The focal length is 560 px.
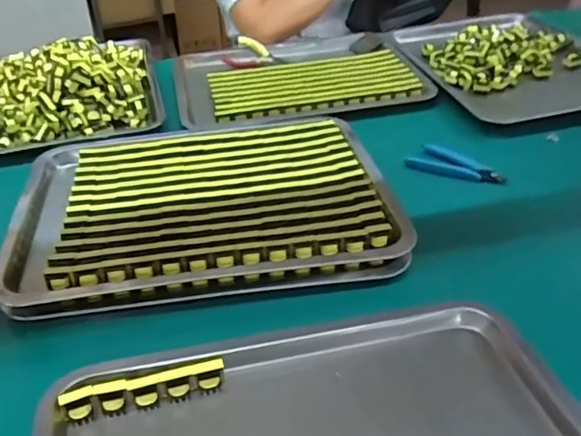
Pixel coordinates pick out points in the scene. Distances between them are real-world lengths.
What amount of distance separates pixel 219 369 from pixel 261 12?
872 mm

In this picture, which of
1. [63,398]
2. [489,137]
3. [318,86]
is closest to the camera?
[63,398]

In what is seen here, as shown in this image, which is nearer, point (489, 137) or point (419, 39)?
point (489, 137)

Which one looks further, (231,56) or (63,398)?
(231,56)

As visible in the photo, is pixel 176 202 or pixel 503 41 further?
pixel 503 41

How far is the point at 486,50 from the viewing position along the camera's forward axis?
0.920m

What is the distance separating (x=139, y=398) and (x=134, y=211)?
0.212m

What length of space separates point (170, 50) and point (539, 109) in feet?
7.521

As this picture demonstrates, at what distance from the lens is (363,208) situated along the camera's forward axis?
1.831ft

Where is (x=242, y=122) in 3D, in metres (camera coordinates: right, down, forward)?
(-0.070, -0.138, 0.803)

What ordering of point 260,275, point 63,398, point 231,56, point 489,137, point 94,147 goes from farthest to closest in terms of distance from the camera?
point 231,56 → point 489,137 → point 94,147 → point 260,275 → point 63,398

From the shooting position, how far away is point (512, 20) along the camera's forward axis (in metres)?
1.079

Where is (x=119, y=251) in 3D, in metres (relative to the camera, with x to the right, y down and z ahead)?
(-0.160, 0.031, 0.513)

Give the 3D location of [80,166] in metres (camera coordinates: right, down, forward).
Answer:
(-0.247, -0.061, 0.644)

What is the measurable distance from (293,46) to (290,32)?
0.351ft

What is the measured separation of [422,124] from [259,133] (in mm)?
241

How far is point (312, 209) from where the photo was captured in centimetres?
56.4

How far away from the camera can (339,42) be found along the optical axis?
105.0 cm

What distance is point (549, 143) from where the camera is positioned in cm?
75.7

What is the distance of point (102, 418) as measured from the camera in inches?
16.27

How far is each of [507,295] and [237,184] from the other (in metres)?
0.414

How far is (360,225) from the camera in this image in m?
0.542

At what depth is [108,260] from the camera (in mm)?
495
